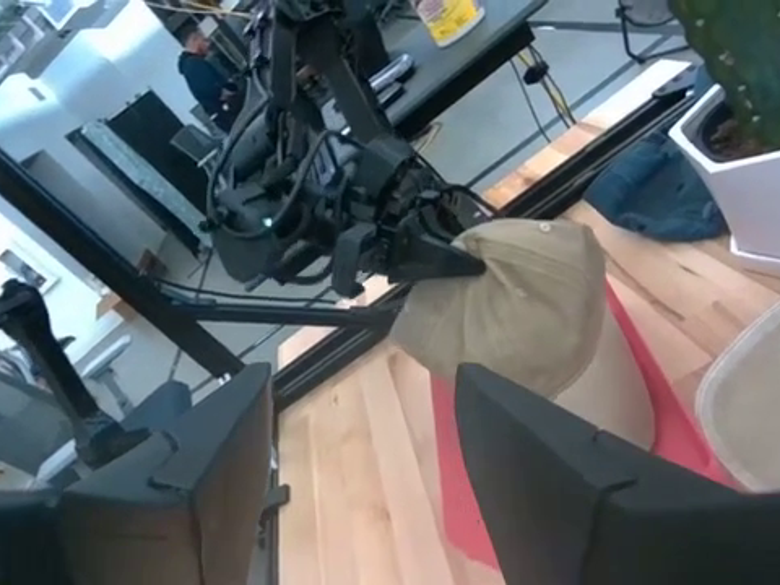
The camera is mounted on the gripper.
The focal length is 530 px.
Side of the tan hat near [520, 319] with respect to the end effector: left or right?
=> Should be right.
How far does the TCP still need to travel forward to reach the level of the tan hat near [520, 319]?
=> I'd say 272 millimeters.
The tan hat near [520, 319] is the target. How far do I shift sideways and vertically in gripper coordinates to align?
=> You'd move 141 millimeters right and 101 millimeters down.
